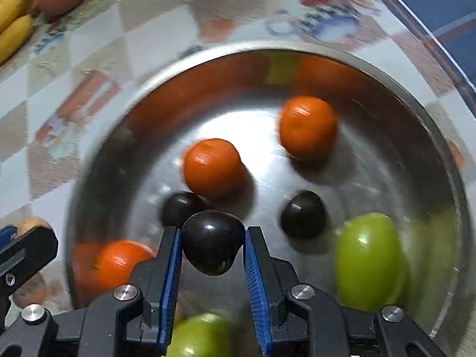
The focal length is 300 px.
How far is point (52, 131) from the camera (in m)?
0.26
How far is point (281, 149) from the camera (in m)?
0.19
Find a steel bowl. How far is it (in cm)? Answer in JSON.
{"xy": [392, 163], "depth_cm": 15.7}
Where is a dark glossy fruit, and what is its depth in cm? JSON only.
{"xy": [211, 236], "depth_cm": 11.3}
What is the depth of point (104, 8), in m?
0.30
